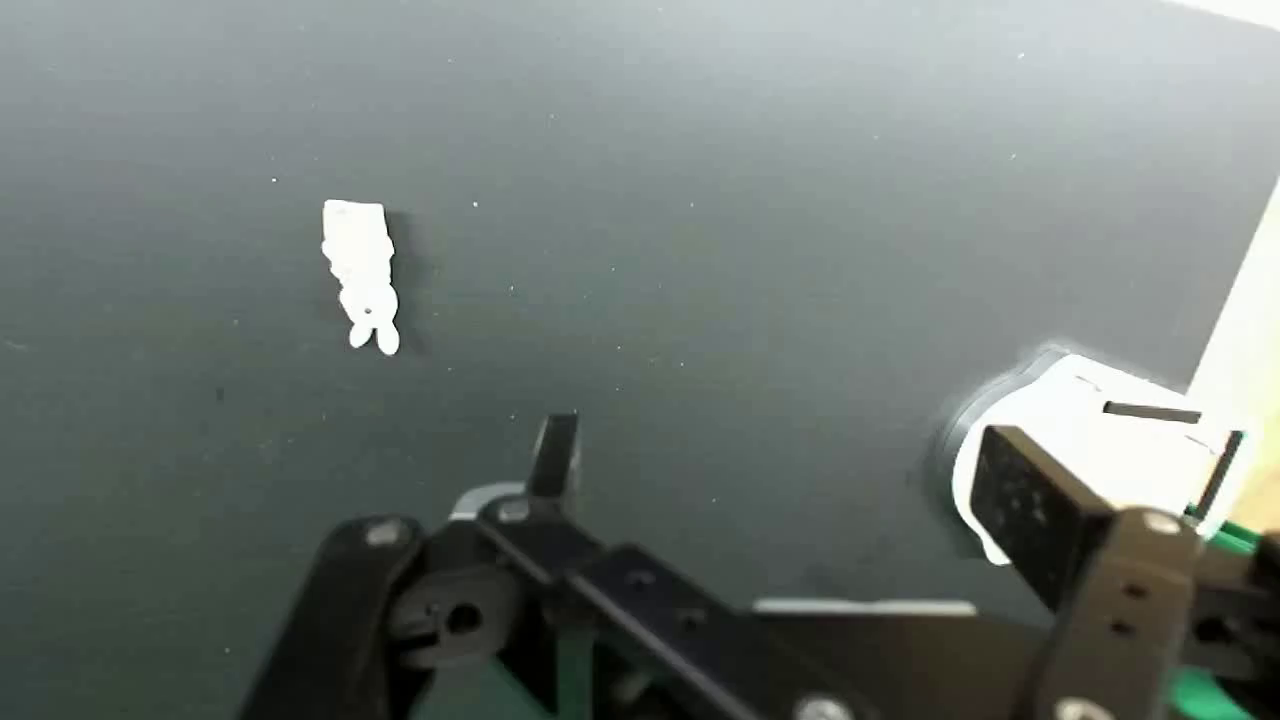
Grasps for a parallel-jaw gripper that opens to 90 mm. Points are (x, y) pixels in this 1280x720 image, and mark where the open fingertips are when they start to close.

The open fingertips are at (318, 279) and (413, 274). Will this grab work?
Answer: Yes

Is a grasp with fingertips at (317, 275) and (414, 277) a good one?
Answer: Yes

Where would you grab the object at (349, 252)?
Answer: [[319, 273], [412, 275]]

